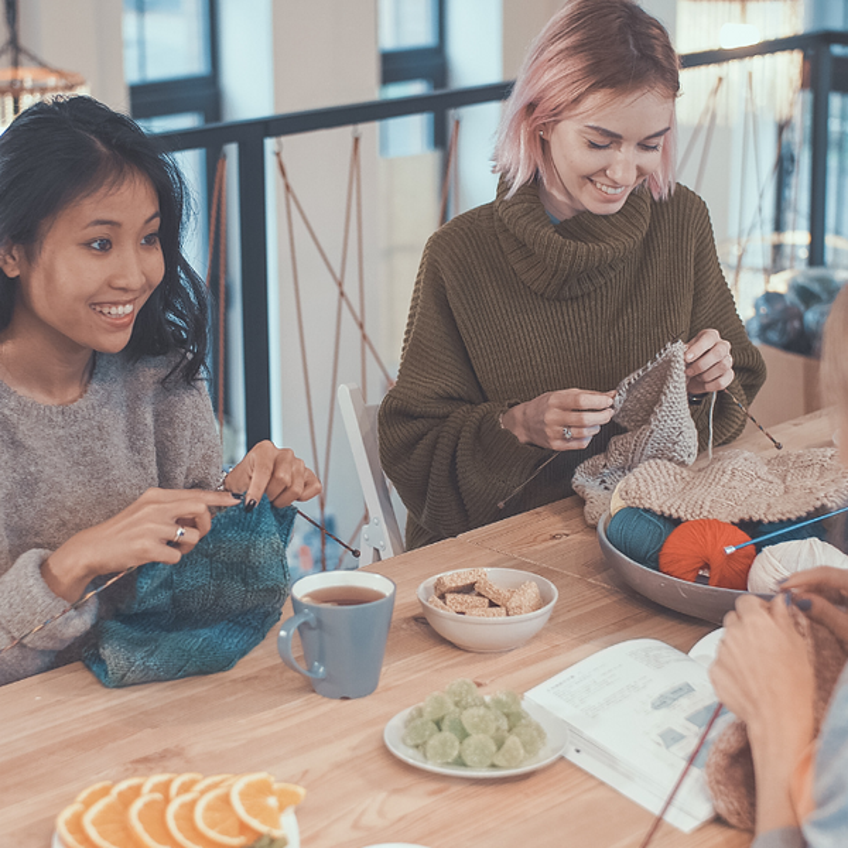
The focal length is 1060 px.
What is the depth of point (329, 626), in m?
0.880
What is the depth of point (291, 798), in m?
0.750
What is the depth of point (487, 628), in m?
0.987
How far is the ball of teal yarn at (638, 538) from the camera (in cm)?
109.4
